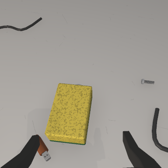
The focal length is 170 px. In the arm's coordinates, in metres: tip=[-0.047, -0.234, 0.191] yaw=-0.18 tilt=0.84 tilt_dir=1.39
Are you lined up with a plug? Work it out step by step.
Plug: pixel (43, 150)
Going straight down, the gripper lands at: (86, 160)
Error right in the image ≈ -0.062 m
Error up in the image ≈ 0.015 m
Image right, in the arm's axes = (cos(yaw), sin(yaw)) = (cos(-0.18), sin(-0.18)) = (0.984, -0.179)
Image up, in the arm's axes = (-sin(yaw), cos(yaw)) = (0.179, 0.984)
Move = error right × image right + error up × image up = -0.062 × (0.984, -0.179) + 0.015 × (0.179, 0.984) = (-0.058, 0.026) m
Target = tip + move = (-0.047, -0.234) + (-0.058, 0.026) = (-0.105, -0.208) m
Length of the move = √((-0.058)² + 0.026²) = 0.064 m
Lined up (within 0.02 m)? 0.064 ≥ 0.02, so no
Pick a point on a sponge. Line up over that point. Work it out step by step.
Sponge: pixel (70, 114)
Going straight down, the gripper lands at: (86, 160)
Error right in the image ≈ -0.021 m
Error up in the image ≈ 0.060 m
Image right, in the arm's axes = (cos(yaw), sin(yaw)) = (cos(-0.18), sin(-0.18)) = (0.984, -0.179)
Image up, in the arm's axes = (-sin(yaw), cos(yaw)) = (0.179, 0.984)
Move = error right × image right + error up × image up = -0.021 × (0.984, -0.179) + 0.060 × (0.179, 0.984) = (-0.010, 0.063) m
Target = tip + move = (-0.047, -0.234) + (-0.010, 0.063) = (-0.057, -0.171) m
Length of the move = √((-0.010)² + 0.063²) = 0.064 m
Lined up before moving (within 0.02 m)? 0.064 ≥ 0.02, so no
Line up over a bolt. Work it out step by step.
Bolt: pixel (147, 81)
Going straight down, the gripper lands at: (86, 160)
Error right in the image ≈ 0.118 m
Error up in the image ≈ 0.131 m
Image right, in the arm's axes = (cos(yaw), sin(yaw)) = (cos(-0.18), sin(-0.18)) = (0.984, -0.179)
Image up, in the arm's axes = (-sin(yaw), cos(yaw)) = (0.179, 0.984)
Move = error right × image right + error up × image up = 0.118 × (0.984, -0.179) + 0.131 × (0.179, 0.984) = (0.140, 0.108) m
Target = tip + move = (-0.047, -0.234) + (0.140, 0.108) = (0.093, -0.126) m
Length of the move = √(0.140² + 0.108²) = 0.177 m
Lined up before moving (within 0.02 m)? 0.177 ≥ 0.02, so no
